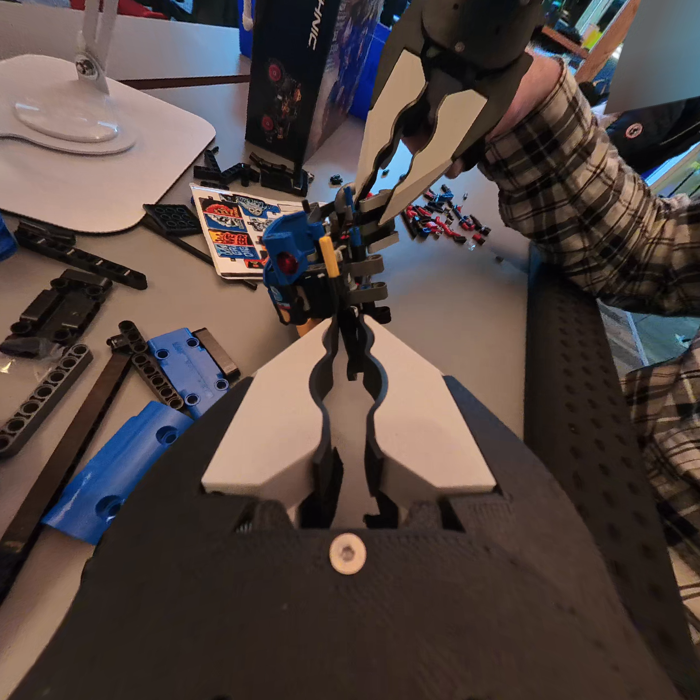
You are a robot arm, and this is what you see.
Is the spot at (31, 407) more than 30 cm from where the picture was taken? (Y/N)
N
